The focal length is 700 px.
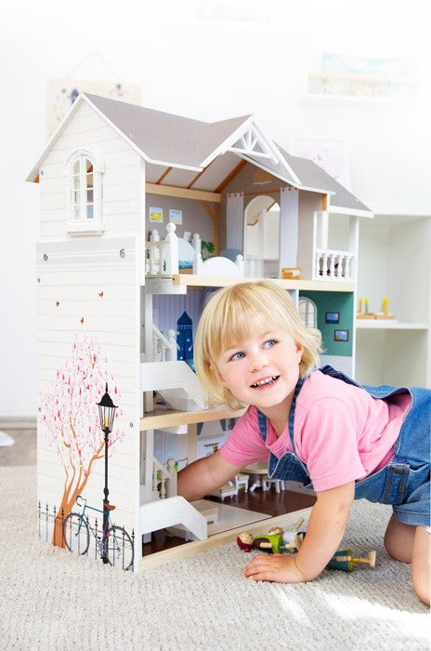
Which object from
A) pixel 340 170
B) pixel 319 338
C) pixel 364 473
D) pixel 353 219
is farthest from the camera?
pixel 340 170

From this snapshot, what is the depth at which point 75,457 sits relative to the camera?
4.32ft

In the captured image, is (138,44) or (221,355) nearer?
(221,355)

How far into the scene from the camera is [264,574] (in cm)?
115

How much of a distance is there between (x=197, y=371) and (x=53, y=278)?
1.14ft

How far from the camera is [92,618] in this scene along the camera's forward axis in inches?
39.4

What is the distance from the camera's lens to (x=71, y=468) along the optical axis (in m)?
1.33

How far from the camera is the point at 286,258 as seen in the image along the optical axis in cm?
167

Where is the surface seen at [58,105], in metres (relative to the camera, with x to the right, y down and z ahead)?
(-0.61, -0.85, 2.73)

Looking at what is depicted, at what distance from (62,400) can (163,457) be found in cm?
32

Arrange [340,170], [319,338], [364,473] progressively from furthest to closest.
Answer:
[340,170], [319,338], [364,473]

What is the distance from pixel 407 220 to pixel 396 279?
0.25m

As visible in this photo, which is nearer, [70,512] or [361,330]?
[70,512]

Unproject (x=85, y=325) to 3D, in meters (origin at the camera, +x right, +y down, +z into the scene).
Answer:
(-0.24, 0.00, 1.29)

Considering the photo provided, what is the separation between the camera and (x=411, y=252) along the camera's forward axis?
8.99ft

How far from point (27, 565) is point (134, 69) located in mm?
2099

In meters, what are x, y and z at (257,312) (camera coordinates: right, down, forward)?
(0.07, -0.02, 1.16)

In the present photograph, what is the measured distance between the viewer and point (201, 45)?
9.14 ft

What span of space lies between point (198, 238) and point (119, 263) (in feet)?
1.49

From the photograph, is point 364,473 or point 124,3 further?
point 124,3

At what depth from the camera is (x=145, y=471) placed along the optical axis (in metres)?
1.34

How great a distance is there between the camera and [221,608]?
1.04 m

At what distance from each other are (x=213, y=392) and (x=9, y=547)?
49 cm
